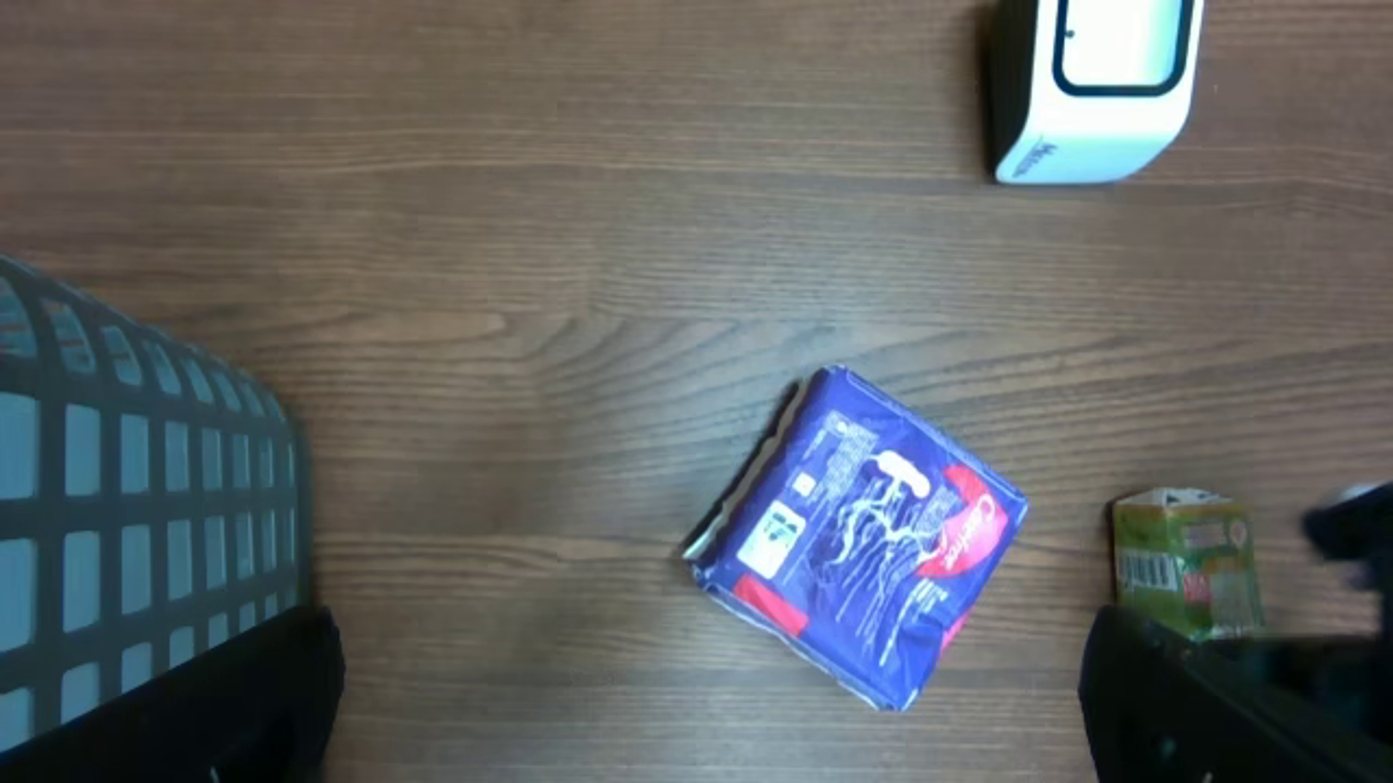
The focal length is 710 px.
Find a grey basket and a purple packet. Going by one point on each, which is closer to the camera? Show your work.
Grey basket: pixel (153, 446), depth ≈ 23.1 cm
Purple packet: pixel (854, 542), depth ≈ 33.7 cm
Comparison: 23.1 < 33.7
Closer to the camera: grey basket
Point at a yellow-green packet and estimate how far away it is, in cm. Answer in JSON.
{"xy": [1182, 531], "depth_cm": 36.4}
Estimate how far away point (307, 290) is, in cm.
39.6
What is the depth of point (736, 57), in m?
0.43
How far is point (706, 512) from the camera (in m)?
0.40
